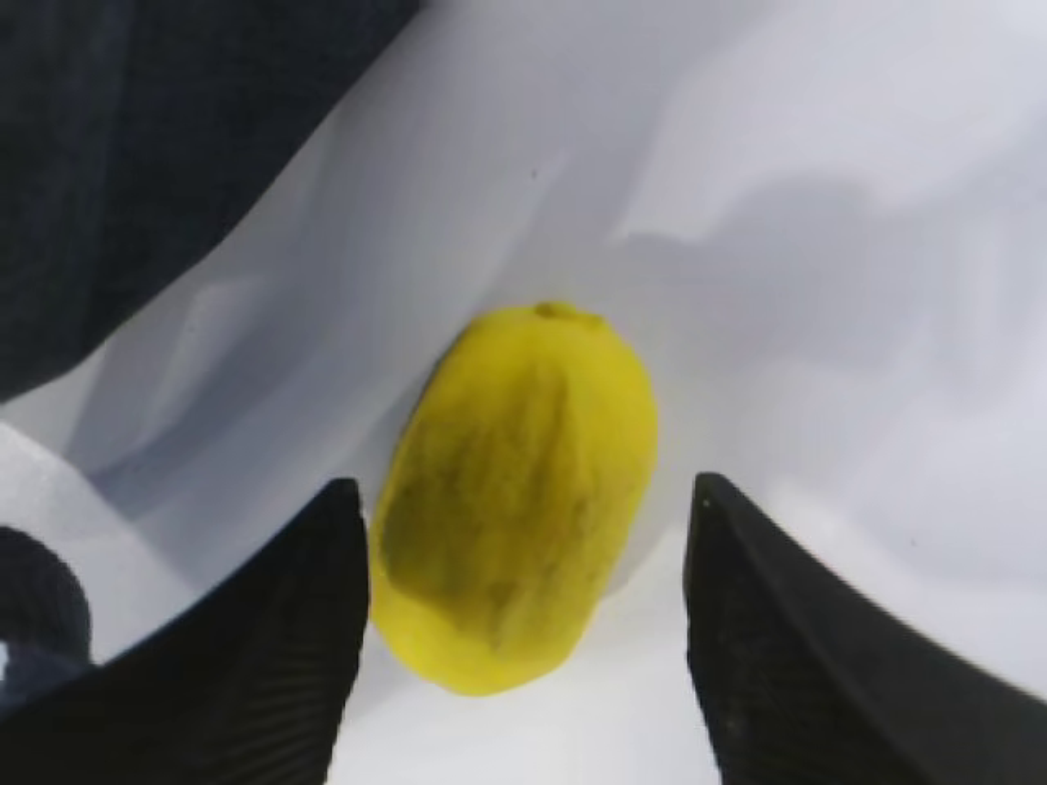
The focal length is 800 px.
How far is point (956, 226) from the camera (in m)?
0.153
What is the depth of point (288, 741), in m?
0.087
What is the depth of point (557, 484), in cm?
11.9
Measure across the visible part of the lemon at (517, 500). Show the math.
True size ≈ 4.1 cm
Edge pixels: (398, 446), (623, 548)
Size in pixels = √((623 - 398)² + (548 - 446)²) = 247 px
